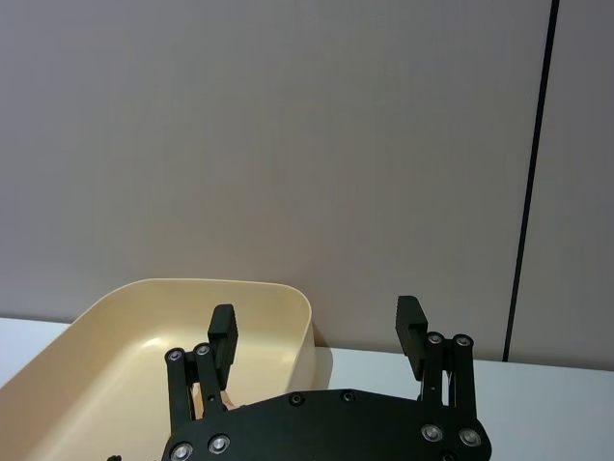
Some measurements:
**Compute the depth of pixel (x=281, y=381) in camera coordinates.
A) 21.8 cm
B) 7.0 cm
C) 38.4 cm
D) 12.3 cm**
C)

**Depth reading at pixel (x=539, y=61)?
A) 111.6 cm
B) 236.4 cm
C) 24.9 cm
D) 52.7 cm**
C)

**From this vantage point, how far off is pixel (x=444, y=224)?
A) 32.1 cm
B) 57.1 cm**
A)

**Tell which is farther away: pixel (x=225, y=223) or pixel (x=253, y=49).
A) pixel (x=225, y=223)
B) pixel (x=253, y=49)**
A)

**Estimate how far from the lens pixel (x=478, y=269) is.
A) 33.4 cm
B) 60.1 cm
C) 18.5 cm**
A)

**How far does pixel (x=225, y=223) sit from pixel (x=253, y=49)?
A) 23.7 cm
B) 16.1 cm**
B)

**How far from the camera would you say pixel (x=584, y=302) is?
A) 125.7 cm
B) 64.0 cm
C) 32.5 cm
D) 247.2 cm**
C)

